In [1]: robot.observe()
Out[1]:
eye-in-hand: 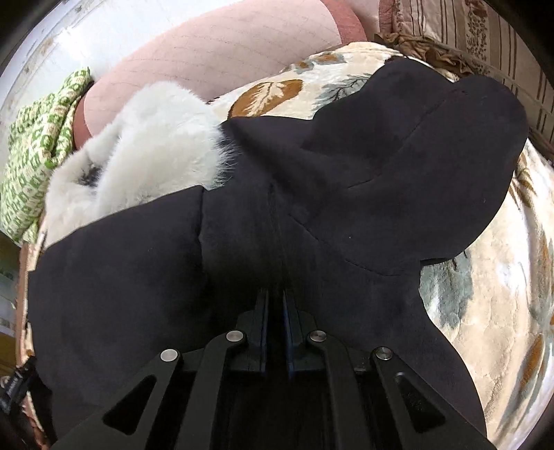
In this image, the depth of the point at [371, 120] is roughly 0.116 meters.
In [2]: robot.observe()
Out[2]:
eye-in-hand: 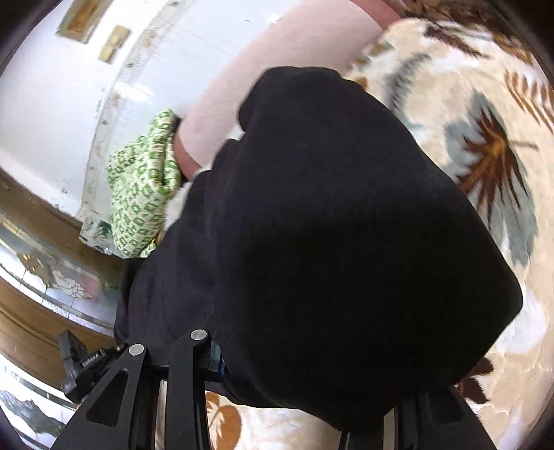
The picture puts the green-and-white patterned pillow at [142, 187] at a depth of 0.519 meters.
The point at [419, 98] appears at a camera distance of 0.172 meters.
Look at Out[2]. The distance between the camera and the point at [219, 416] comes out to 0.190 meters.
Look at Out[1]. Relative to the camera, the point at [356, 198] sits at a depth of 0.113 meters.
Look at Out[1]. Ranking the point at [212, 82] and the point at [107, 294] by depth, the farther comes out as the point at [212, 82].
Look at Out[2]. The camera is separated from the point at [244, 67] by 0.406 meters.
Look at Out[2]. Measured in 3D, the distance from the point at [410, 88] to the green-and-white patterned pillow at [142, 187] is 0.654 meters.
